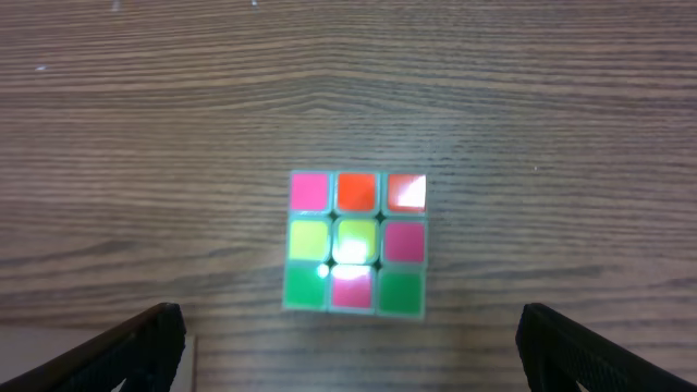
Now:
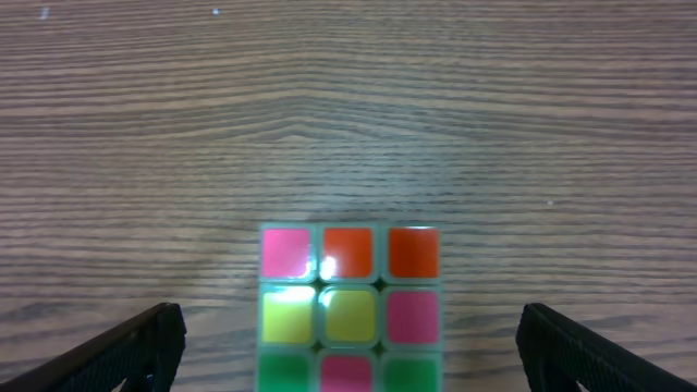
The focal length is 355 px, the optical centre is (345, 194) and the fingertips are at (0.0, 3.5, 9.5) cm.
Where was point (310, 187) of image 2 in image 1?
[331, 152]
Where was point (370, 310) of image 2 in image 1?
[372, 236]
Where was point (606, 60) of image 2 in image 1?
[594, 43]
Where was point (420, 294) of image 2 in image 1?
[411, 225]
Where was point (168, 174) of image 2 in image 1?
[213, 139]
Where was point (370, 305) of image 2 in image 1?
[372, 233]
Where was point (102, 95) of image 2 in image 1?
[162, 74]
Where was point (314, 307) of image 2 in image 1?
[329, 233]
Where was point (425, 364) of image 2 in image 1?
[412, 277]
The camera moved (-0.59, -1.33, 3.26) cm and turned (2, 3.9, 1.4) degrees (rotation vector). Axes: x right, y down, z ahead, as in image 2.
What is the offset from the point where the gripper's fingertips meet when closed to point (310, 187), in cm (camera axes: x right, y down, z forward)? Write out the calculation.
Match in image 1: (331, 152)
Lens distortion: small
Without the rotation = (331, 152) rotated by (-2, -3.9, -1.4) degrees = (306, 165)
Parallax in y = 165 − 187 = -22 px
Pixels from centre = 165 − 194 = -29 px
Depth = (focal length × move down − pixels from centre × move ahead) / parallax = (355 × (-1.33) − (-29) × 3.26) / (-22) = (-472.15 − (-94.54)) / (-22) = -377.61 / (-22) = 17.2 cm
Right of the camera = (x − centre x) × depth / focal length = (310 − 345) × 17.2 / 355 = -1.7 cm
Down from the camera = (y − centre y) × depth / focal length = (187 − 194) × 17.2 / 355 = -0.3 cm
From the fingertips = (right, down, depth) − fingertips = (-1.7, -0.3, 17.2) − (0.0, 3.5, 9.5) = (-1.7, -3.8, 7.7) cm
If I closed now, would that point be between the fingertips? no
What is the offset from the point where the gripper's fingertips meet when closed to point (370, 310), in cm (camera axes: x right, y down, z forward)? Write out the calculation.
Match in image 1: (372, 236)
Lens distortion: small
Without the rotation = (372, 236) rotated by (-2, -3.9, -1.4) degrees = (349, 248)
Parallax in y = 248 − 310 = -62 px
Pixels from centre = 248 − 194 = 54 px
Depth = (focal length × move down − pixels from centre × move ahead) / parallax = (355 × (-1.33) − 54 × 3.26) / (-62) = (-472.15 − 176.04) / (-62) = -648.19 / (-62) = 10.5 cm
Right of the camera = (x − centre x) × depth / focal length = (370 − 345) × 10.5 / 355 = 0.7 cm
Down from the camera = (y − centre y) × depth / focal length = (310 − 194) × 10.5 / 355 = 3.4 cm
From the fingertips = (right, down, depth) − fingertips = (0.7, 3.4, 10.5) − (0.0, 3.5, 9.5) = (0.7, -0.1, 1.0) cm
If I closed now, would that point be between the fingertips? maybe
